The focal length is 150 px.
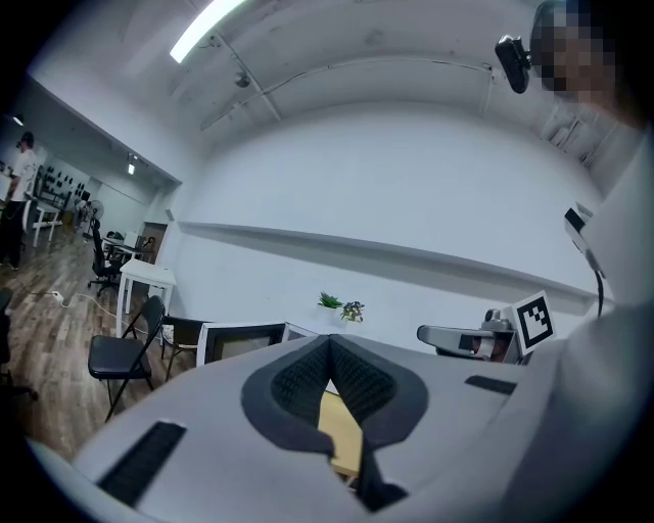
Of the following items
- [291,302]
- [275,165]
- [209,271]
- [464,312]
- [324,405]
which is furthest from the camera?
[209,271]

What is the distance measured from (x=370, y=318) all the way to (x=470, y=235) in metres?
0.709

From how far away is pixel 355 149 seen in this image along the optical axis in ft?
3.243

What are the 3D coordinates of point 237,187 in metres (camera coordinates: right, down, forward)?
(-0.940, -0.779, 1.389)

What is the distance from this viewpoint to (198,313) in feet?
4.661

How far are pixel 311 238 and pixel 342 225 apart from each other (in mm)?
273

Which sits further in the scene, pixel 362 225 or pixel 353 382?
pixel 362 225

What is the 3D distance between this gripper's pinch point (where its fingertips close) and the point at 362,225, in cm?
78.5

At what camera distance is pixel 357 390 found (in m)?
0.073

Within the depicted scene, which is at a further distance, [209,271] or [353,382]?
[209,271]

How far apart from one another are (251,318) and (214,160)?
2614 mm

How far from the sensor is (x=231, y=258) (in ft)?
4.476

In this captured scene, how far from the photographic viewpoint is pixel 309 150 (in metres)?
1.151

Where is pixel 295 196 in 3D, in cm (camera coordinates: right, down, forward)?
(-22.8, -47.1, 105.3)

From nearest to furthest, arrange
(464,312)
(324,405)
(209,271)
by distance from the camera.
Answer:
(324,405) → (464,312) → (209,271)

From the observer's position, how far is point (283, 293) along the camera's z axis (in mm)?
1081

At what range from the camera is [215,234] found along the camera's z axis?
61.92 inches

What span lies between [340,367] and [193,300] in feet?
7.229

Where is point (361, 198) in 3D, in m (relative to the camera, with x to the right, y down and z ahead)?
(0.202, -0.377, 0.871)

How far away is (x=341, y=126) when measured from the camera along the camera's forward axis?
1.109 m

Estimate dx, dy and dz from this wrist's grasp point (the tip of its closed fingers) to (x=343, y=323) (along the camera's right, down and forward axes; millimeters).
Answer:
(72, 250, 612)

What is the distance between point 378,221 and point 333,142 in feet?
2.761

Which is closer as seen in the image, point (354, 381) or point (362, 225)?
point (354, 381)

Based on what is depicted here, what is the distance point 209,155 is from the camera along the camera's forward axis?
2.083 metres

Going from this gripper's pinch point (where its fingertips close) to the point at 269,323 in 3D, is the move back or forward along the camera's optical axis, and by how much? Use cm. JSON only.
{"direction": "forward", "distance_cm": 49.4}

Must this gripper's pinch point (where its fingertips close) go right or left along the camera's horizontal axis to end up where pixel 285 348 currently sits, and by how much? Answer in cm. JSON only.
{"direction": "left", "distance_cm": 3.6}

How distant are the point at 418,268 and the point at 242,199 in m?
1.539
